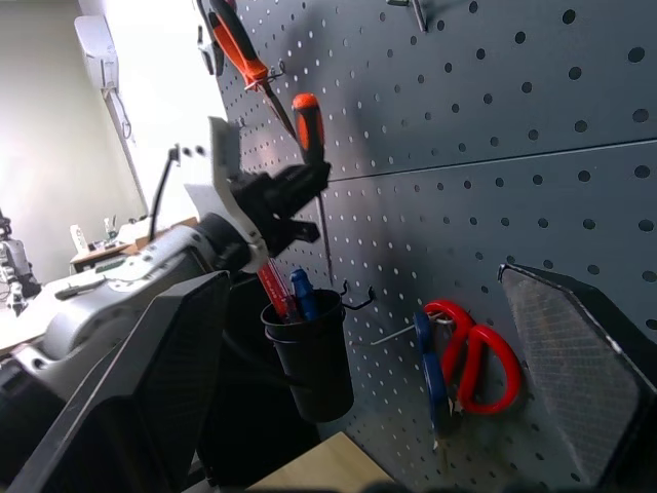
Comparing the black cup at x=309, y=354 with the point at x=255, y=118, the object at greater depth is the point at x=255, y=118.
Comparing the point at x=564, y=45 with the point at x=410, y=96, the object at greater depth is the point at x=410, y=96.
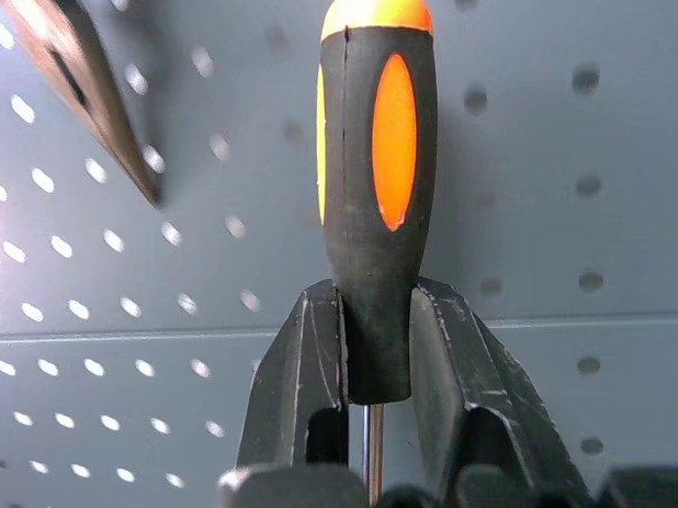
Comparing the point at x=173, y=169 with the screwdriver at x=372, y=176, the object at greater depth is the point at x=173, y=169.
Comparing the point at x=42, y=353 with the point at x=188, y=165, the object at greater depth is the point at x=42, y=353.
